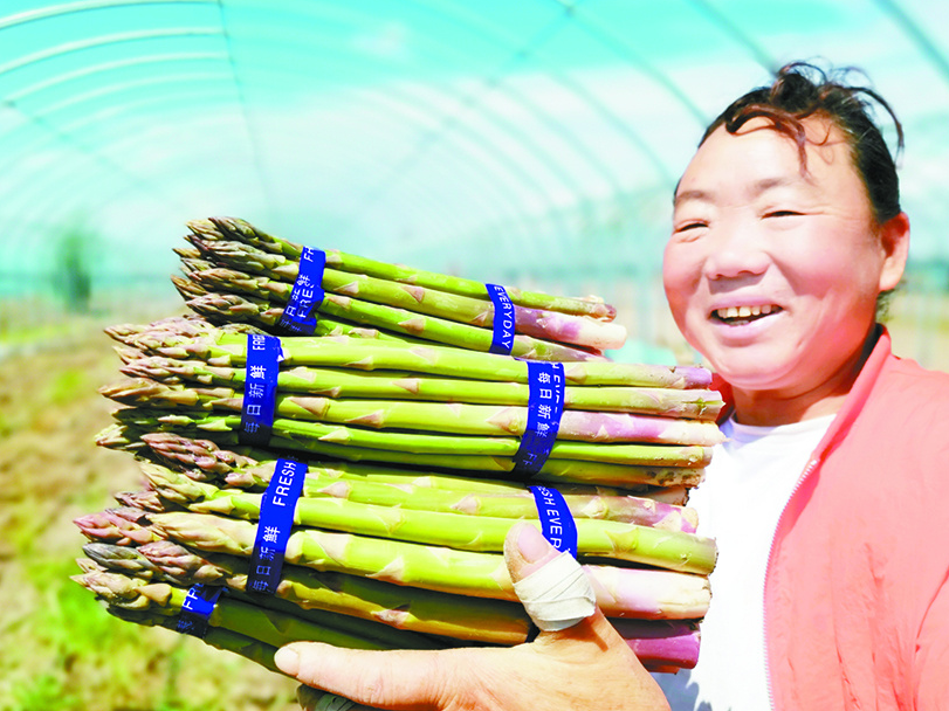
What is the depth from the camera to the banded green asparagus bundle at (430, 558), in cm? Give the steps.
Edge pixels: (78, 522), (707, 602)
Actual size across the view ≈ 29.6 cm
Apparent size = sqrt((707 - 78)^2 + (602 - 522)^2) = 634 px
Focal length ≈ 870 px
Depth = focal length * actual size / apparent size = 870 * 29.6 / 634 = 40.6 cm
